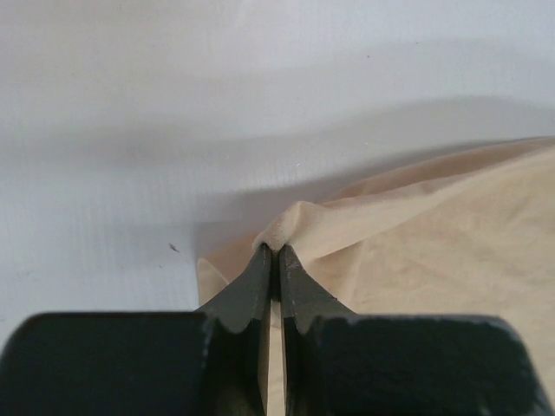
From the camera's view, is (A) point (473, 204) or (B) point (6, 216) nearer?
(B) point (6, 216)

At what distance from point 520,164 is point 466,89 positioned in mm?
67

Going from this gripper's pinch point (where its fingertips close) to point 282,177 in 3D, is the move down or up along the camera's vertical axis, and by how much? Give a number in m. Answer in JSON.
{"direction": "up", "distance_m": 0.043}

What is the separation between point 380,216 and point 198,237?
0.118 meters

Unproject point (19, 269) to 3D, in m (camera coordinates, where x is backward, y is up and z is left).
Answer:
(-0.194, -0.030, 0.150)

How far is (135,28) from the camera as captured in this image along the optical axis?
0.196 m

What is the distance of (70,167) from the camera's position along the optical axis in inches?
7.65

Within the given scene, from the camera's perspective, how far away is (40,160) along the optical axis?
0.628 feet

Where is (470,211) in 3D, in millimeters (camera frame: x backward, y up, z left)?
(-244, 5, -142)

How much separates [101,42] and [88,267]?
0.436 feet

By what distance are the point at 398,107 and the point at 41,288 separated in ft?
0.833

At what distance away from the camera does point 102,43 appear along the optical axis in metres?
0.193

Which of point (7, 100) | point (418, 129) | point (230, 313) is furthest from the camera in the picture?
point (418, 129)

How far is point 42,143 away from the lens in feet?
0.627

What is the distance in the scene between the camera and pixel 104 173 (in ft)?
0.649

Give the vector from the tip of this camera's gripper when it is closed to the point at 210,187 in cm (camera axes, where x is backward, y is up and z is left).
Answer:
(-6.0, 3.6, 4.0)

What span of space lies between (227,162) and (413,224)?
0.136m

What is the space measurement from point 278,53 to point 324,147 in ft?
0.220

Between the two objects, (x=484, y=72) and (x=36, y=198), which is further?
(x=484, y=72)

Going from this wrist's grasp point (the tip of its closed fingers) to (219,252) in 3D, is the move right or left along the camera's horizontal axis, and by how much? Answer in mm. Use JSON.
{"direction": "left", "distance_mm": 34}

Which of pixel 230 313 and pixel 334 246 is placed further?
pixel 334 246

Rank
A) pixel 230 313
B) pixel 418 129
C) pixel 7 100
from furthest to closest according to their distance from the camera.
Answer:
pixel 418 129, pixel 7 100, pixel 230 313

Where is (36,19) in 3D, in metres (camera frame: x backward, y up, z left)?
(-0.187, 0.113, 0.136)

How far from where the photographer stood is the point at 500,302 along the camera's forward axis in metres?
0.256

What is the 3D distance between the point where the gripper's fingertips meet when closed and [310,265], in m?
0.078

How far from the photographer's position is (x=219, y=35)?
8.07 inches

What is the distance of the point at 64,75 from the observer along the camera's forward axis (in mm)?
191
